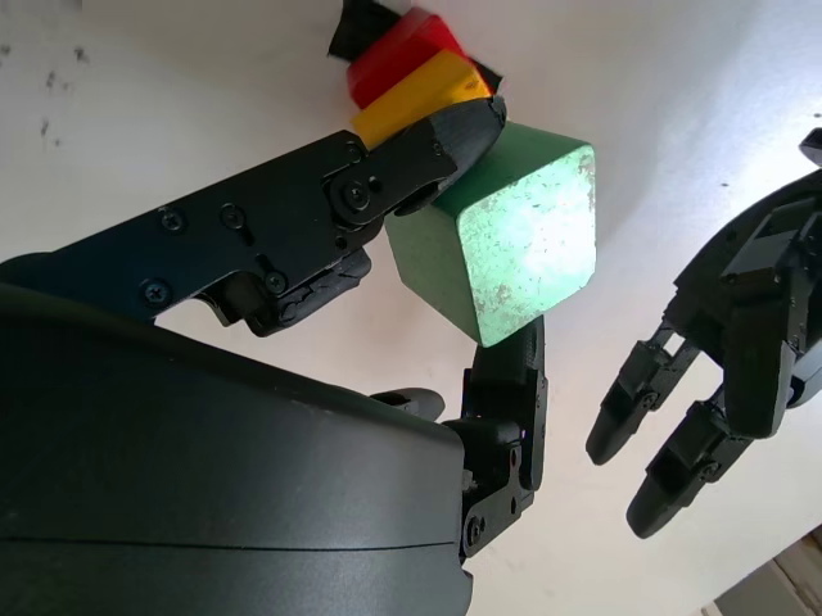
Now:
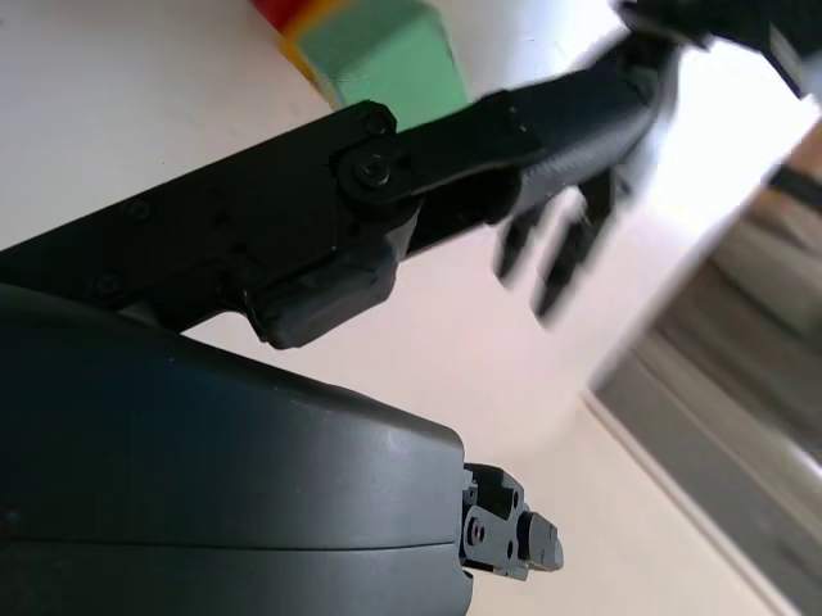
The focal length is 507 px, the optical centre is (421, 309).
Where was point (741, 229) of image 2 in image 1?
out of view
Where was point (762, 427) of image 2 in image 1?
out of view
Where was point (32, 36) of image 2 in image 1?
[92, 57]
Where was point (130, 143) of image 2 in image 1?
[172, 179]
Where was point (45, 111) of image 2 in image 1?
[92, 133]
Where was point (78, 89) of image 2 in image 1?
[128, 115]
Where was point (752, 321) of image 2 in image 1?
out of view
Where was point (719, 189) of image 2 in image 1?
out of view
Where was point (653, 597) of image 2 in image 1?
out of view
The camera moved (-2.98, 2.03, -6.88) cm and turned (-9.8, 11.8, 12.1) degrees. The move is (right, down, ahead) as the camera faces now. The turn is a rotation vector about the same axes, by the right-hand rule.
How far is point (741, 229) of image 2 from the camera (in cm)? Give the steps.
Match in image 1: out of view, so can't triangulate
Depth ≈ 147.7 cm
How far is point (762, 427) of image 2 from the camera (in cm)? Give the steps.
Match in image 1: out of view, so can't triangulate
Depth ≈ 136.9 cm
